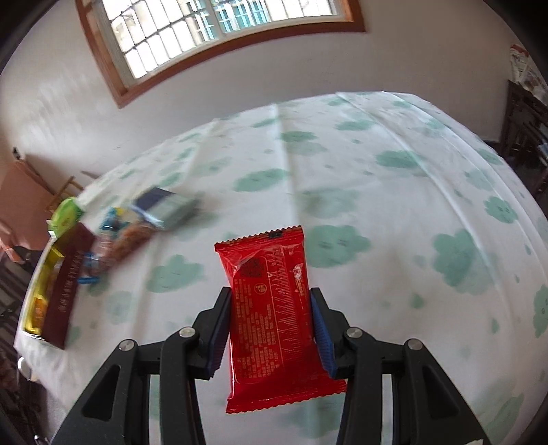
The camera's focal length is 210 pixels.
Let me know the depth of the red snack packet at 270,308. In centimetres, please. Answer in JSON. Answer: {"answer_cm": 10.6}
Estimate the depth separation of the surface at 121,124 relative to the surface at 166,186. In centimetres, please. Answer in JSON. Answer: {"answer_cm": 68.4}
Estimate depth: the surface at 190,247. In centimetres, please. Answer in JSON. Answer: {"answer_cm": 21.5}
Which is the far one, the surface at 267,176 or the surface at 214,335? Answer in JSON. Answer: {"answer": "surface at 267,176"}
Check whether the distance from the camera to the surface at 138,151 is below 290 cm. Answer in JSON. Answer: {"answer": true}
What depth does the camera see the surface at 257,197 at, in centimetres? Answer in JSON. Answer: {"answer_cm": 23.7}
Tell me the distance between the surface at 257,197 and the red snack packet at 270,308. In centimetres, please. Answer in JSON. Answer: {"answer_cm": 15.5}
Find the real distance, not the image one, between the surface at 190,247 and the surface at 214,335. In centimetres, please. Answer in JSON. Answer: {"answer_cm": 15.4}
